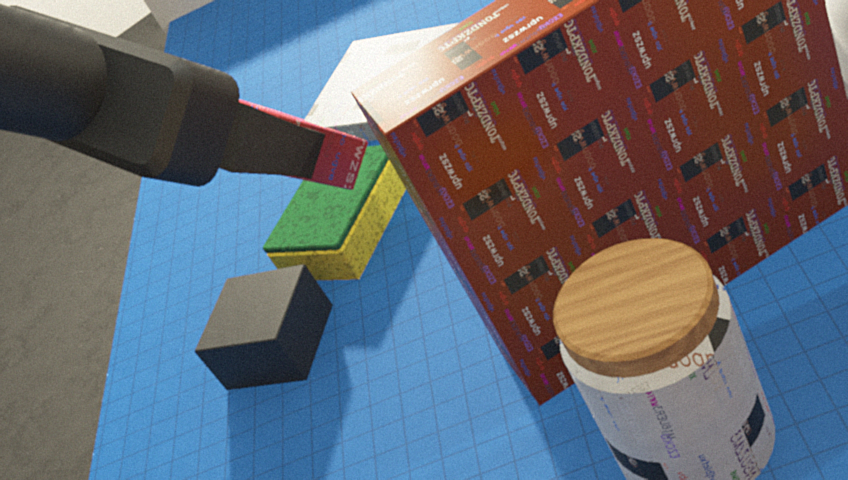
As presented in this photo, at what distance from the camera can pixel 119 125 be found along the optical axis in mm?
433

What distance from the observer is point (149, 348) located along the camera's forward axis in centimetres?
81.8

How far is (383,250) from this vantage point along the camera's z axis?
0.783 metres

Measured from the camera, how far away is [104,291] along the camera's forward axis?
2490 millimetres

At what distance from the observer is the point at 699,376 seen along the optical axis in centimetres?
46.8

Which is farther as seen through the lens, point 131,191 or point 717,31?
point 131,191

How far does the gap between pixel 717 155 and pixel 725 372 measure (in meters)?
0.141

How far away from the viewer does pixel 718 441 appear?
0.494 meters

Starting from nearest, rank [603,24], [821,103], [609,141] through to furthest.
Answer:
[603,24] → [609,141] → [821,103]

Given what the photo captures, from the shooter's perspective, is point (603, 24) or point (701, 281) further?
point (603, 24)

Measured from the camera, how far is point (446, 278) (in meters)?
0.731

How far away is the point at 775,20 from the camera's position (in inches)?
21.38

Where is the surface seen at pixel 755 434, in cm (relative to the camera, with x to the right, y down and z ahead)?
(15.4, 9.1, 50.9)

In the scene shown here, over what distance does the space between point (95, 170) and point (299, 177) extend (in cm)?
255.5

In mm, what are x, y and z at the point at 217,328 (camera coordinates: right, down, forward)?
(-137, 59, 725)

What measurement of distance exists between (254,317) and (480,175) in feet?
0.820

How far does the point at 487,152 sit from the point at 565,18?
0.072 metres
